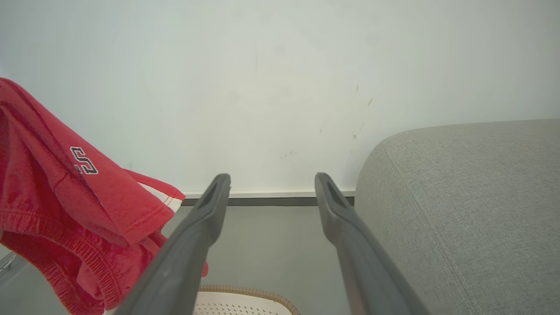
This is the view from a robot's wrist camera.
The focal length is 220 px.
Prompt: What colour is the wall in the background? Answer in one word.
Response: White

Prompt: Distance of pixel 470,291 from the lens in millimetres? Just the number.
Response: 174

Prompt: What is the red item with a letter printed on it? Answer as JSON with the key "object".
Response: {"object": "garment"}

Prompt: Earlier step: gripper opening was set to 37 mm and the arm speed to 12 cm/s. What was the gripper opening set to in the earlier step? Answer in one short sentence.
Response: The gripper opening was set to 37 mm.

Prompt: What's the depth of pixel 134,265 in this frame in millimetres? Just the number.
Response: 193

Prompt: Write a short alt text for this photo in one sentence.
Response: A robot gripper's view of a red garment hanging on the left, with a grey upholstered piece of furniture on the right and a pale wall behind.

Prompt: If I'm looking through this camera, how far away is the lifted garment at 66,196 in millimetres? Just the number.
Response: 158

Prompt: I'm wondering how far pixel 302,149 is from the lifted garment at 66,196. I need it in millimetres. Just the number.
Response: 513

